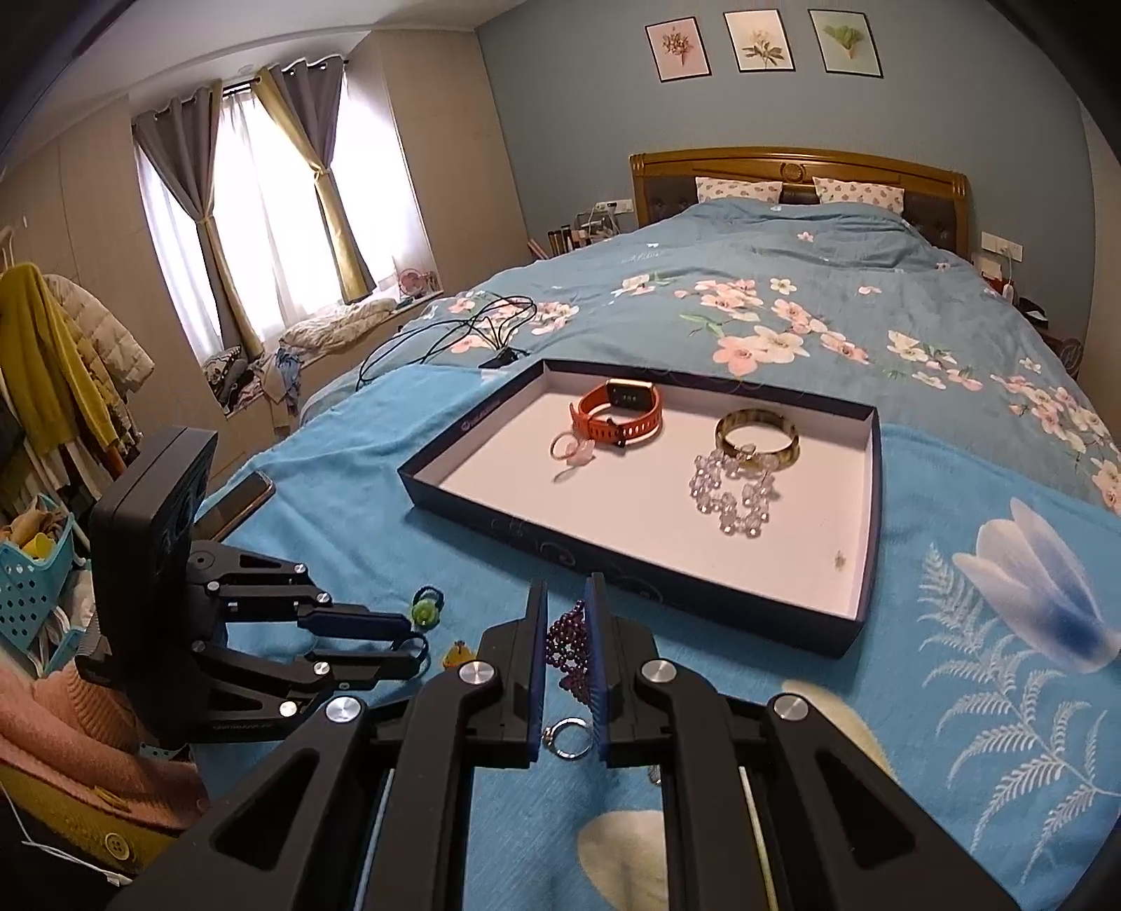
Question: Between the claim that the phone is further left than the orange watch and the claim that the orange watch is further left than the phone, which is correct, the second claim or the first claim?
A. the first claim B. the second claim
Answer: A

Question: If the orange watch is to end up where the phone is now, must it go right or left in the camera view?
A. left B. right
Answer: A

